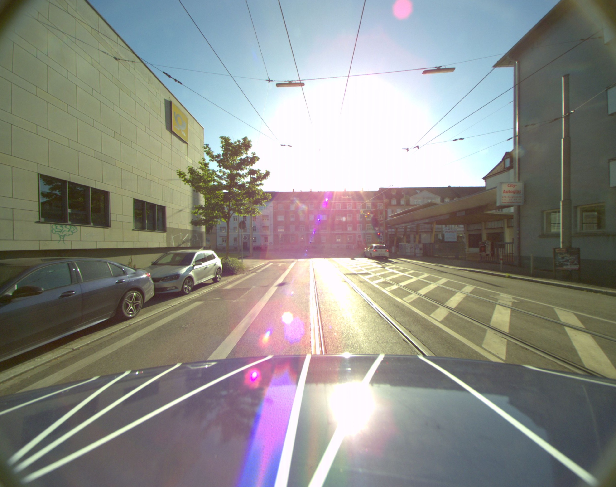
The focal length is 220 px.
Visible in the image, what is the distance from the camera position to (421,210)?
73.8 ft

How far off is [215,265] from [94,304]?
17.9 ft

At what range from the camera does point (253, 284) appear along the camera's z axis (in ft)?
31.9

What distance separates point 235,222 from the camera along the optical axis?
6816 centimetres

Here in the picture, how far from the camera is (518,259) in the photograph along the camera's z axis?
1256 cm

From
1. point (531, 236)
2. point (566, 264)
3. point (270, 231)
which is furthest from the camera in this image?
point (270, 231)

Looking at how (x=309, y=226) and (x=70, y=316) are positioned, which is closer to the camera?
(x=70, y=316)

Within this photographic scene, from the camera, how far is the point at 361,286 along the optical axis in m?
8.27

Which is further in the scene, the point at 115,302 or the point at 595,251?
the point at 595,251

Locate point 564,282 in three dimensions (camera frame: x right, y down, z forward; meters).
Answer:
(10.06, 1.43, 8.53)

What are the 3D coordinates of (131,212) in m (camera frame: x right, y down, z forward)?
(-9.19, -1.74, 11.19)

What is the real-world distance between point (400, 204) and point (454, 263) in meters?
57.0

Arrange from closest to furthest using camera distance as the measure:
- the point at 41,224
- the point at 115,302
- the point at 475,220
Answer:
the point at 115,302, the point at 41,224, the point at 475,220

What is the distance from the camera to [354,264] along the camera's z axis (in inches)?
654

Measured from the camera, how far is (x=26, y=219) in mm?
7015

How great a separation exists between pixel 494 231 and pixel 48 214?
129 feet

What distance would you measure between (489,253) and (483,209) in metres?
3.48

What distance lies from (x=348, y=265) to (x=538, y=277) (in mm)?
9841

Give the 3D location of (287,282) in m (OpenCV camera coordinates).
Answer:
(-0.96, 1.62, 9.70)

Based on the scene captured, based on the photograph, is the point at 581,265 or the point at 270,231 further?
the point at 270,231

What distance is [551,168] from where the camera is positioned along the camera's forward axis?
10817 millimetres

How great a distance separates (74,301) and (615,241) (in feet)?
55.6

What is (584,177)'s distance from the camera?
9.51m
